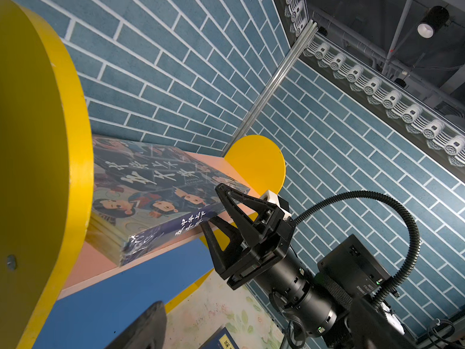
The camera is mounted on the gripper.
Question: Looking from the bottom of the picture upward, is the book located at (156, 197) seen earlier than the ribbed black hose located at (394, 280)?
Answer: no

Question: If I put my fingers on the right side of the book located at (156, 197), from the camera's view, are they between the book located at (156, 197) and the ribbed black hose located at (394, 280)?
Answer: yes

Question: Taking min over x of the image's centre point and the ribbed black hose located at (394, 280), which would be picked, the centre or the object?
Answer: the centre

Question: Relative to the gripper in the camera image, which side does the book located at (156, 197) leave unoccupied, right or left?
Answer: right

